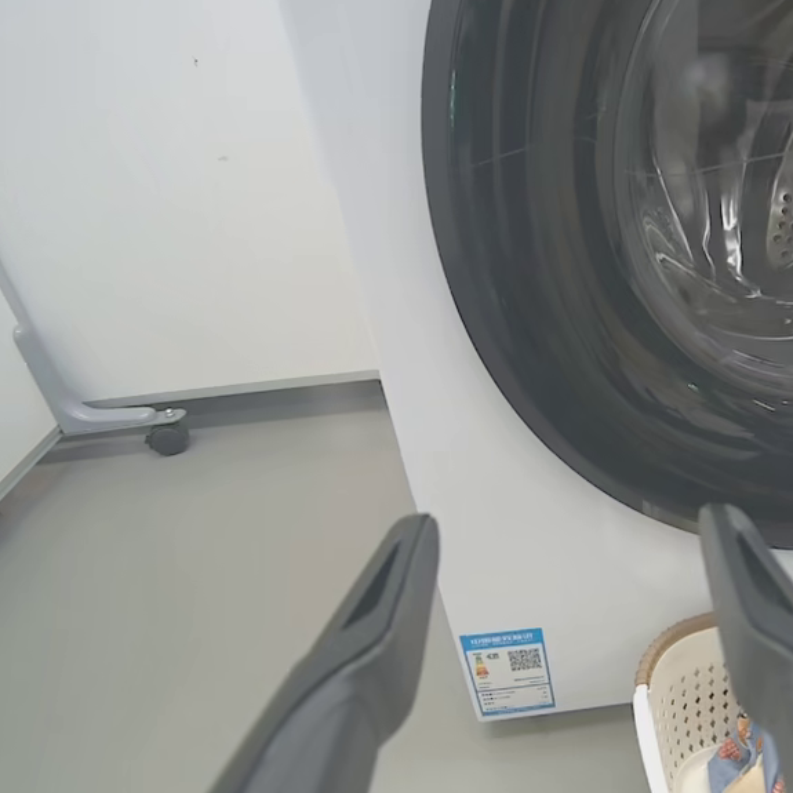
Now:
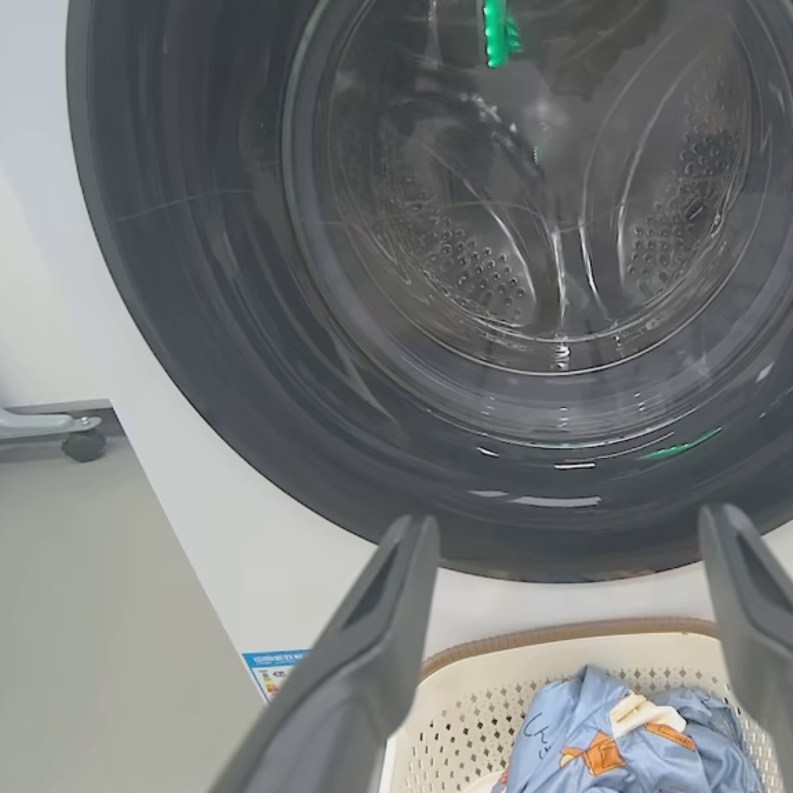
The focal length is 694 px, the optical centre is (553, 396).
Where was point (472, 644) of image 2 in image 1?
[699, 618]
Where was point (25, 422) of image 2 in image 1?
[106, 416]
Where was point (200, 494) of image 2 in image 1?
[448, 471]
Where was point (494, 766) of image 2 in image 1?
[713, 741]
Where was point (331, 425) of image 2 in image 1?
[618, 393]
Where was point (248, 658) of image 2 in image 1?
[465, 641]
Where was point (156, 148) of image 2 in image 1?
[497, 96]
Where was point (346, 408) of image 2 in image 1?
[633, 375]
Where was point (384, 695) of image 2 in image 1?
on the gripper
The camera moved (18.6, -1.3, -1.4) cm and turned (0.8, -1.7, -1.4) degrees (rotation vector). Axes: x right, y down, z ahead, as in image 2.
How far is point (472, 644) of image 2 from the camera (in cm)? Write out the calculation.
Same point in image 1: (699, 618)
Lens distortion: small
Corrected for the turn = (699, 618) rotated by (-0.8, 1.7, 1.4) degrees = (716, 634)
Disparity in x = 716 - 472 = 244 px
Pixels from centre = 716 - 553 = 163 px
Depth = (focal length · move right - pixels from centre · move ahead) / disparity = (694 · 18.6 - 163 · (-1.4)) / 244 = (12908.4 - (-228.2)) / 244 = 13136.6 / 244 = 53.8 cm
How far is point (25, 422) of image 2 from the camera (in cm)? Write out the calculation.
Same point in image 1: (106, 416)
Lens distortion: too large to triangulate
Depth ≈ 107.2 cm
